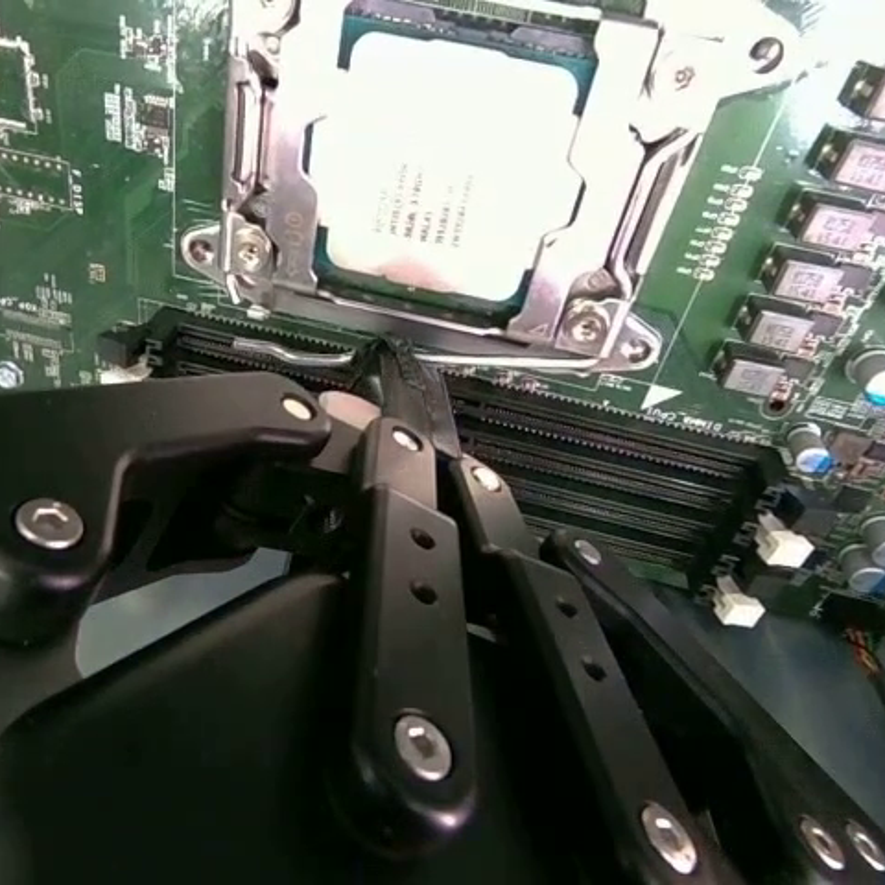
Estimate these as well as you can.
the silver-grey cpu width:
0.049 m
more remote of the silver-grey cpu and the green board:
the green board
